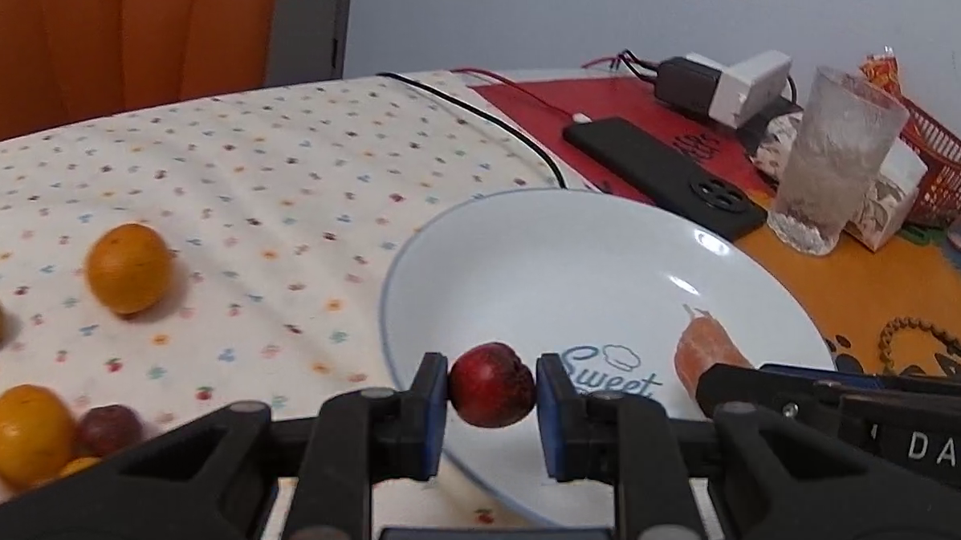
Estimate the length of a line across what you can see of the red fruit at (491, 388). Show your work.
Real span ~ 2.1 cm
Endpoints: (471, 348), (510, 426)
Span in pixels = sqrt((510 - 471)**2 + (426 - 348)**2) = 87 px
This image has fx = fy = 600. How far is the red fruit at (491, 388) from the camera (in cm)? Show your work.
Depth = focal length * real span / span in pixels = 600 * 2.1 / 87 = 14.5 cm
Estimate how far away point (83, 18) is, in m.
0.696
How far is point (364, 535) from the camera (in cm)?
6.2
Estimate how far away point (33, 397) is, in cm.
16.2
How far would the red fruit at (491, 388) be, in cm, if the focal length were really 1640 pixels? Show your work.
Depth = focal length * real span / span in pixels = 1640 * 2.1 / 87 = 39.6 cm
